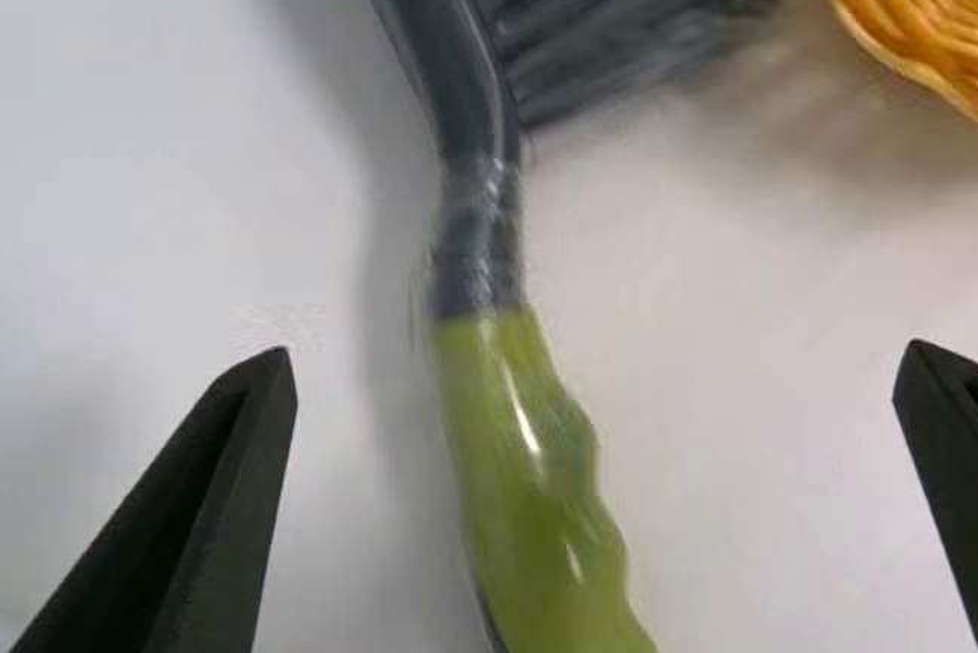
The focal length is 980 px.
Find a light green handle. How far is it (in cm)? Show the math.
Location: (541, 534)
Endpoints: (494, 626), (625, 589)
Span in the image = √((625 - 494)² + (626 - 589)²) = 136 px
True span ≈ 2.5 cm
Distance = focal length · true span / span in the image = 980 · 2.5 / 136 = 18.0 cm
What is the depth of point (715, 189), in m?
0.208
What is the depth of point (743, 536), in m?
0.203
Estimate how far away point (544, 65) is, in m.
0.186
